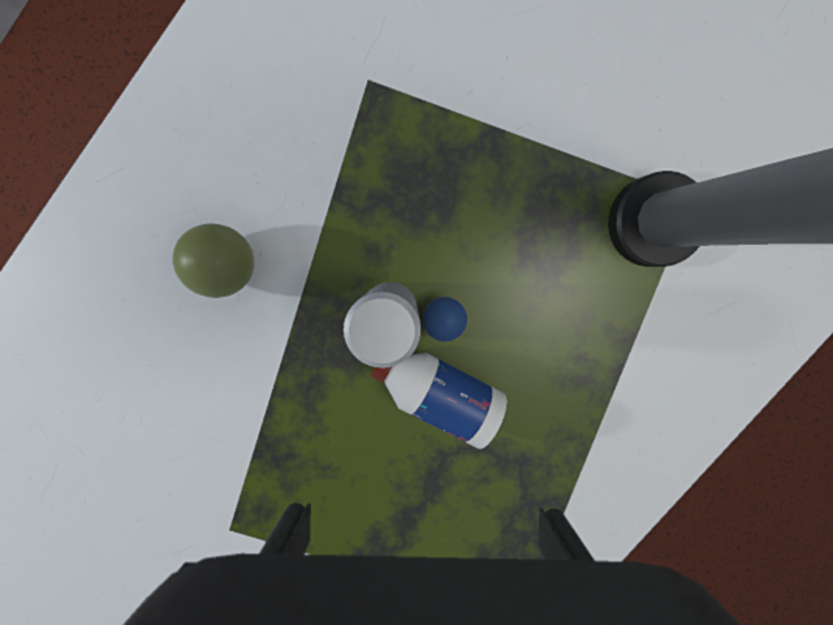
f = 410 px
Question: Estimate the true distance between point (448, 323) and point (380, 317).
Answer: ~0.108 m

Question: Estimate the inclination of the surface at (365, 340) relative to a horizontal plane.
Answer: ~0 deg

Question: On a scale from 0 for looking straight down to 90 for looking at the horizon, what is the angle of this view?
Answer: ~7 deg

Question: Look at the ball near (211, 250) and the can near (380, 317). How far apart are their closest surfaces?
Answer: ~0.104 m

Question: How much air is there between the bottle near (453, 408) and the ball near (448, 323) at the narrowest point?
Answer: ~0.015 m

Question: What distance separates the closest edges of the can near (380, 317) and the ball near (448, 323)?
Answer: ~0.006 m

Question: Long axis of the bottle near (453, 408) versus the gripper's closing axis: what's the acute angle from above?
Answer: ~27 deg

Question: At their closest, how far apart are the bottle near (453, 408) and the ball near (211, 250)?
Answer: ~0.140 m

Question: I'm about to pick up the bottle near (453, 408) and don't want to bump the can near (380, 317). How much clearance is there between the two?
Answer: ~0.008 m

